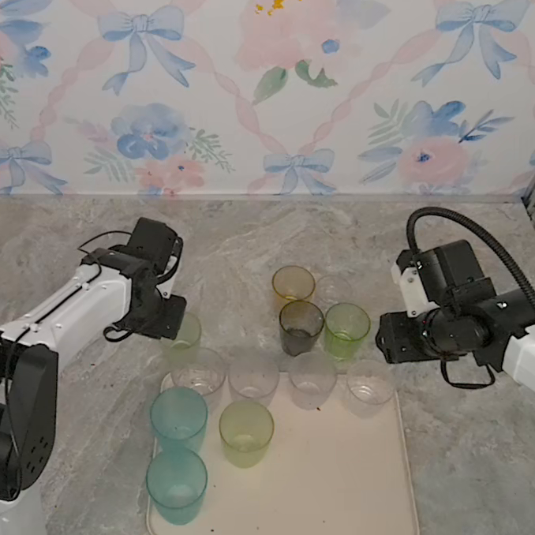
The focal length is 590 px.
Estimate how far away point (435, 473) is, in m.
0.880
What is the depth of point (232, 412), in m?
0.835
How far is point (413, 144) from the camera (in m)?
1.193
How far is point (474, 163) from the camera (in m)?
1.231
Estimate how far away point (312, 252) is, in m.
1.167
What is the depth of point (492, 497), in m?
0.863
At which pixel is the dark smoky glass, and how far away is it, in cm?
(301, 321), 100.8 cm
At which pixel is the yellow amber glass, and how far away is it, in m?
(293, 282), 1.025 m
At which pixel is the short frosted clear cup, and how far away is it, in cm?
(312, 379), 97.1 cm
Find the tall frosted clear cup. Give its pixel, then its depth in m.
(254, 373), 0.936 m
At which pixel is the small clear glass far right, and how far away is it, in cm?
(368, 384), 94.7 cm
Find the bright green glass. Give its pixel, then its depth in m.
(342, 326), 1.044 m
